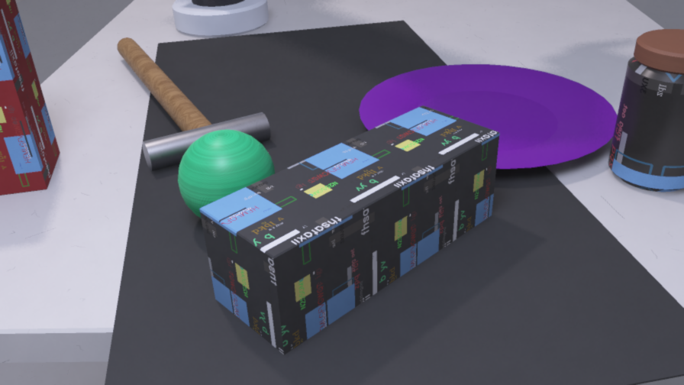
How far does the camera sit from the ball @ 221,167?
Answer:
Approx. 442 mm.
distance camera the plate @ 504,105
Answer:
Approx. 645 mm.
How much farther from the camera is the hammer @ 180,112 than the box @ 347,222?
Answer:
Approx. 246 mm.
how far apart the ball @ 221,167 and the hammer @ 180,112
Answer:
Approx. 193 mm.
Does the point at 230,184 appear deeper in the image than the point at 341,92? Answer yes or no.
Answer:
No.
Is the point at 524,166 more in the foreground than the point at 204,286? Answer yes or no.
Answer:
No.
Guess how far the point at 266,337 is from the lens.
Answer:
Approx. 377 mm.
